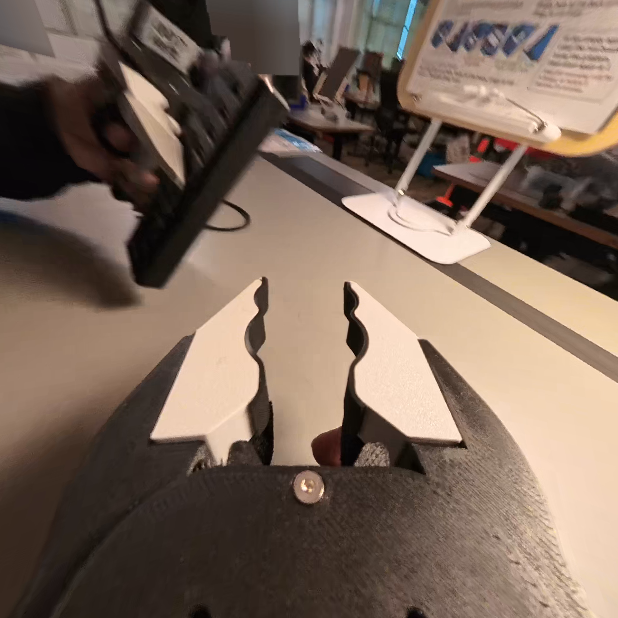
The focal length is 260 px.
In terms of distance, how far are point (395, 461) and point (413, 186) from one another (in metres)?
4.182

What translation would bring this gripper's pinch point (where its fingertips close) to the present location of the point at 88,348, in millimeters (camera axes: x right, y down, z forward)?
(-169, 44, 47)

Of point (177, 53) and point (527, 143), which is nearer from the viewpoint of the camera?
point (177, 53)

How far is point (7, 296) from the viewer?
8.85 inches

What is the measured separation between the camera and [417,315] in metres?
0.284

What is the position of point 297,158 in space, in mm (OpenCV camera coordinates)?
(-29, -377, 648)

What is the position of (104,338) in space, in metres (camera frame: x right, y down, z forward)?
(-0.164, 0.024, 0.209)

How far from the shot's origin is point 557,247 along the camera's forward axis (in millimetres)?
1241

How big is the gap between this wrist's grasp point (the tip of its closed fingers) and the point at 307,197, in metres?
0.379

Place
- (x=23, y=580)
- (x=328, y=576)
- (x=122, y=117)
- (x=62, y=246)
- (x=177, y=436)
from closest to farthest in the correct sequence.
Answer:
(x=328, y=576)
(x=177, y=436)
(x=23, y=580)
(x=122, y=117)
(x=62, y=246)

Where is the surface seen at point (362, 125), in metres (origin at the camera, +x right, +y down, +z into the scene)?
(0.512, -1.753, 2.475)

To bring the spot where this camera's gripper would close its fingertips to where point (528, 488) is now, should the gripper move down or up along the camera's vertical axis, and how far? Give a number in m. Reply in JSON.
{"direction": "down", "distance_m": 0.052}

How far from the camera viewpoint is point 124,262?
0.909 ft

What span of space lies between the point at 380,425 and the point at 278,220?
1.232ft

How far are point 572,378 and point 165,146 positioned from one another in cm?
39.3

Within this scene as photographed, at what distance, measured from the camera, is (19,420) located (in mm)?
159

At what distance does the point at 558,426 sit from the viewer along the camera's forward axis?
0.684 feet

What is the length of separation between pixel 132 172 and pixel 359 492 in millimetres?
262

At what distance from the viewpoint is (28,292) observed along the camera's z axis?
0.231 meters

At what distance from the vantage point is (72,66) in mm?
4385

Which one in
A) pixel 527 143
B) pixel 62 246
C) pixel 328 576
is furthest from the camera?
pixel 527 143

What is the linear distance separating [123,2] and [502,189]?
6252 mm

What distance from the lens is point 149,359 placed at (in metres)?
0.201

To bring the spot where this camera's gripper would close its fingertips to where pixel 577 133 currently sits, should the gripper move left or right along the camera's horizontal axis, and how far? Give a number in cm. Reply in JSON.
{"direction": "right", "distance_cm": 31.1}

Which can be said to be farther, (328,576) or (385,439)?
(385,439)

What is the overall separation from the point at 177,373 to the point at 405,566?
0.232 feet

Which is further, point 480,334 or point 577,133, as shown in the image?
point 577,133
